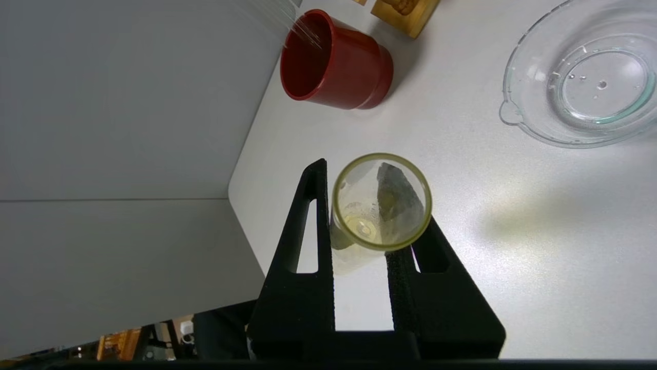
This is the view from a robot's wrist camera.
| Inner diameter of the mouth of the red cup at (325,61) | 7.7 cm |
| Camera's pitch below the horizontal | 41° |
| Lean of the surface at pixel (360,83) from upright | 5° |
